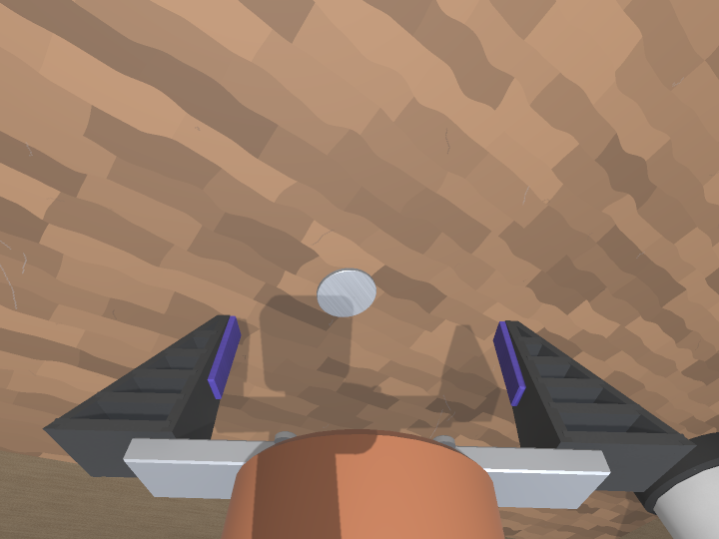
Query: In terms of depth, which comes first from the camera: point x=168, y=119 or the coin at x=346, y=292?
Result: point x=168, y=119
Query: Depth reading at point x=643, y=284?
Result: around 19.4 centimetres
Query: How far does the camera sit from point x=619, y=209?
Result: around 16.4 centimetres
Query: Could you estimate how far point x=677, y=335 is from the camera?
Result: around 22.3 centimetres
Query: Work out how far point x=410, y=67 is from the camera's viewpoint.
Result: around 12.0 centimetres
